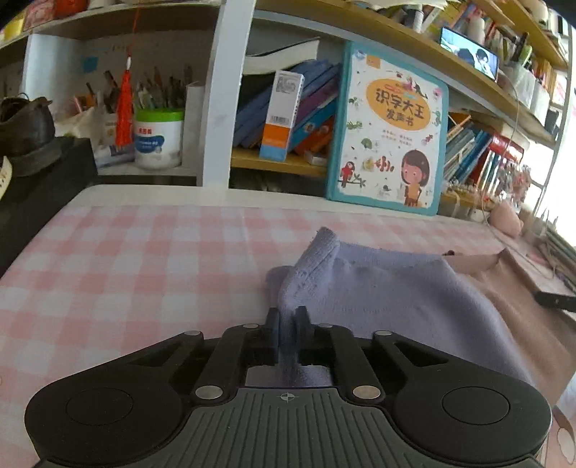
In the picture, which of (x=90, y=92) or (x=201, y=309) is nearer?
(x=201, y=309)

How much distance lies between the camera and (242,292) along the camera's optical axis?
210 mm

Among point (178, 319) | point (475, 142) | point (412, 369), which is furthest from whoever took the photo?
point (475, 142)

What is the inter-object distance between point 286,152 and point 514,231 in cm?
59.3

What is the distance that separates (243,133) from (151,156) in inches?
6.28

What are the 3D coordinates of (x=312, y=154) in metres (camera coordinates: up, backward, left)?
(0.156, -0.432, -0.040)

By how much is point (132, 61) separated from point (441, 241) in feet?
2.469

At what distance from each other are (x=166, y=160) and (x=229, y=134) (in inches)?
5.16

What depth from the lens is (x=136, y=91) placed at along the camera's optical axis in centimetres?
41.3

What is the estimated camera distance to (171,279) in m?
0.204

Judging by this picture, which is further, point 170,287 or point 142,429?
point 170,287

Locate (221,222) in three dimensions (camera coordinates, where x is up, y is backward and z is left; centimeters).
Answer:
(3.0, -30.0, 7.6)

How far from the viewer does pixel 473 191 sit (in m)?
0.540

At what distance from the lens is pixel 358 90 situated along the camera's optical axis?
37.6cm

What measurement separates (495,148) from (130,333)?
0.841 metres

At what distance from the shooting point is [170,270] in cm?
21.3

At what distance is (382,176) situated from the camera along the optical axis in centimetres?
42.8

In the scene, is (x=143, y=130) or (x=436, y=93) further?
(x=436, y=93)

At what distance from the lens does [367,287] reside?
0.211m

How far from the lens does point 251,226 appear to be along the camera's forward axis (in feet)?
0.989

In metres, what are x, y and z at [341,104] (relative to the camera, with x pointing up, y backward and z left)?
(0.228, -0.380, -0.085)

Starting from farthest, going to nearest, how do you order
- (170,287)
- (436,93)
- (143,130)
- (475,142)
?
(475,142), (436,93), (143,130), (170,287)

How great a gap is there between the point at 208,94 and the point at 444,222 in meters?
0.466
